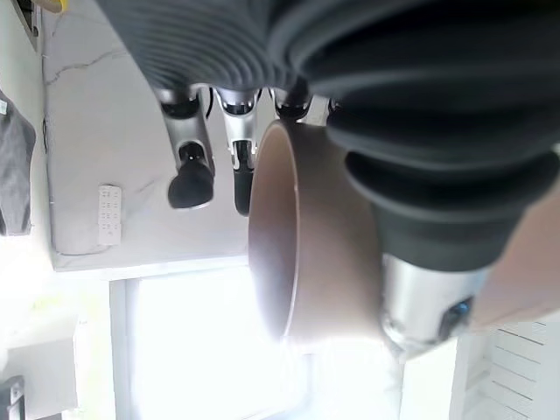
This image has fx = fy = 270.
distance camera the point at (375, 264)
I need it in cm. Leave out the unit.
8.7
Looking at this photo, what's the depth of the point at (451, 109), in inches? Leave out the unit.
2.0
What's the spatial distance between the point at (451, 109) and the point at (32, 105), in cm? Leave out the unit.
102.8
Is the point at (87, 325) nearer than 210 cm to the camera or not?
Yep
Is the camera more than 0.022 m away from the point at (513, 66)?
Yep
